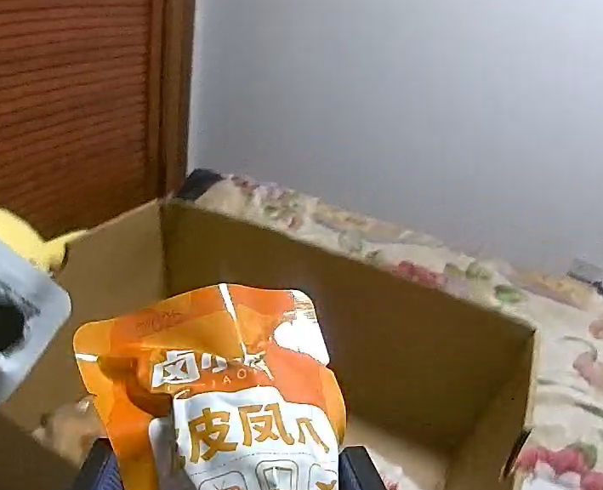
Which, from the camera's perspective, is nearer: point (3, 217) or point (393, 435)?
point (393, 435)

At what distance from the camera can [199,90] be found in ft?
7.679

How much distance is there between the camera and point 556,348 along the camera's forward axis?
1.071m

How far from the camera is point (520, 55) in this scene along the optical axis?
177.0cm

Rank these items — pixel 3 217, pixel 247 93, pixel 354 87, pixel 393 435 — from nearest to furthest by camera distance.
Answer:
pixel 393 435 < pixel 3 217 < pixel 354 87 < pixel 247 93

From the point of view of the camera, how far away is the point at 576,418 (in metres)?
0.851

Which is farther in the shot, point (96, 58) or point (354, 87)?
point (354, 87)

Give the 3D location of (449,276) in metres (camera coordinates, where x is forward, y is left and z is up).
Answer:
(1.279, -0.372, -0.070)

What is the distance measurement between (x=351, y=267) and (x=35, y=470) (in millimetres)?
245

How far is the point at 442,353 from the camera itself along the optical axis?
35.5 centimetres

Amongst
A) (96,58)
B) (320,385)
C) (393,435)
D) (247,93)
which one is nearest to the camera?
(320,385)

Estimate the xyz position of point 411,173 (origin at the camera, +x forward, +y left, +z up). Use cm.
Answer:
(212.1, -45.4, 30.1)

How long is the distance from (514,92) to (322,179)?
909 millimetres

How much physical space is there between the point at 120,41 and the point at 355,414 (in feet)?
3.442

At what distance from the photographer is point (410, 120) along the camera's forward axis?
6.688 feet

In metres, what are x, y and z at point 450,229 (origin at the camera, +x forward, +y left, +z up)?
(2.140, -0.625, 0.077)

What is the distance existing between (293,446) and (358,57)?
6.866 ft

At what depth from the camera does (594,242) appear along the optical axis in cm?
190.1

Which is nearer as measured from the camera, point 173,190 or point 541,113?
point 173,190

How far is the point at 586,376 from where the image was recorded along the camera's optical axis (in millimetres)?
984

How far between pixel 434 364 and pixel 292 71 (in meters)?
1.970

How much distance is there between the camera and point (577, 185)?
185.8cm

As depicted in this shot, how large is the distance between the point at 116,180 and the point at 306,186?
3.897 ft
